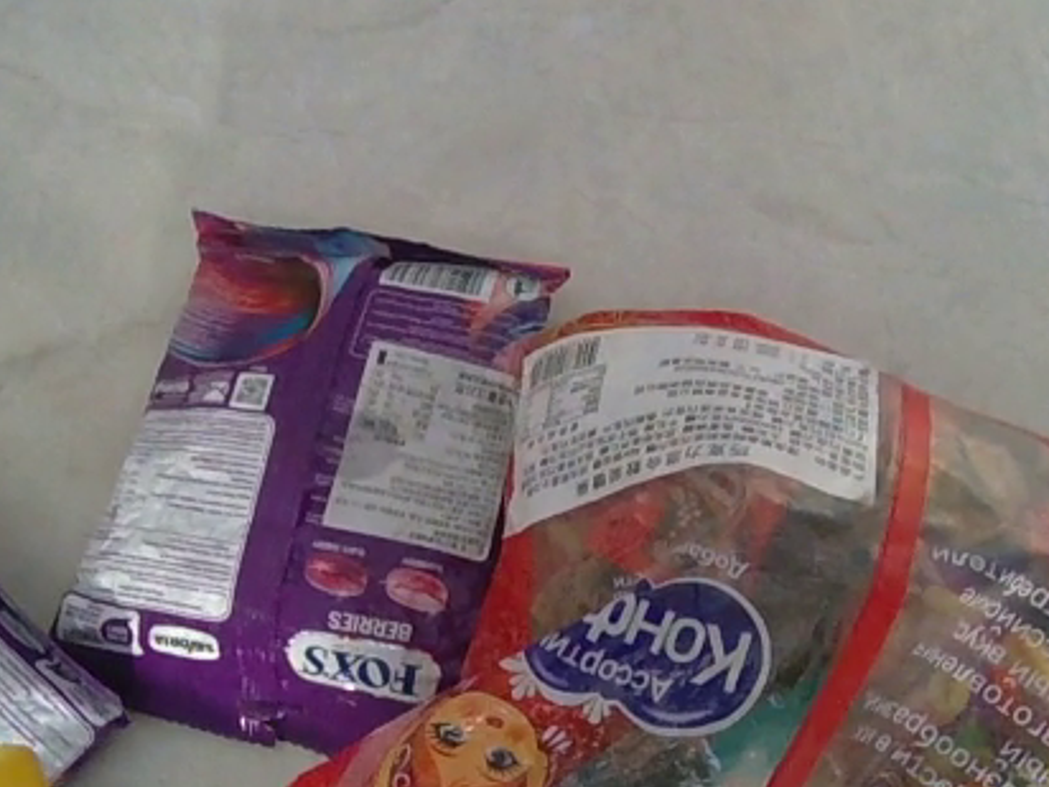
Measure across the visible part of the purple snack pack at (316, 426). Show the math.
Actual span ≈ 16.2 cm
Endpoints: (238, 735), (366, 234)
Span in the image = √((366 - 238)² + (735 - 234)²) = 517 px
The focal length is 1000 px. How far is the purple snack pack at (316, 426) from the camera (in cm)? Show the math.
Distance = focal length × actual span / span in the image = 1000 × 16.2 / 517 = 31.3 cm
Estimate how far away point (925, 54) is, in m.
0.36
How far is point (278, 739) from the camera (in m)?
0.30
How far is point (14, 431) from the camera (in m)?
0.35
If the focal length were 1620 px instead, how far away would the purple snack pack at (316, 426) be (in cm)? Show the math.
Distance = focal length × actual span / span in the image = 1620 × 16.2 / 517 = 50.8 cm
